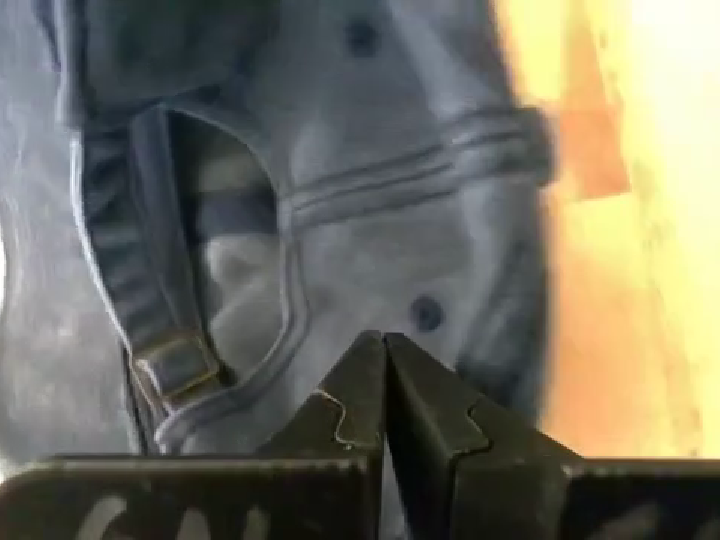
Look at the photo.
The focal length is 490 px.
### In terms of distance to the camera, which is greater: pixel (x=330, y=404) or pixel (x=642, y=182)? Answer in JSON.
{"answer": "pixel (x=642, y=182)"}

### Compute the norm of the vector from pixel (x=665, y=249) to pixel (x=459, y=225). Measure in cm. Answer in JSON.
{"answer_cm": 5.1}

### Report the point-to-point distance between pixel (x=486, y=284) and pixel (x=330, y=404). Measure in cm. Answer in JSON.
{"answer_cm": 5.8}

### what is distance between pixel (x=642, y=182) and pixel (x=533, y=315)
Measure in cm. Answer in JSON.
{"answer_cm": 4.5}

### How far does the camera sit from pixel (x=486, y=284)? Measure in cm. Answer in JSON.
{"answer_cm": 11.5}

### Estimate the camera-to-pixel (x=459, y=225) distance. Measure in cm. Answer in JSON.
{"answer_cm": 11.8}

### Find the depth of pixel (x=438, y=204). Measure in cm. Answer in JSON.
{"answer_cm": 12.0}

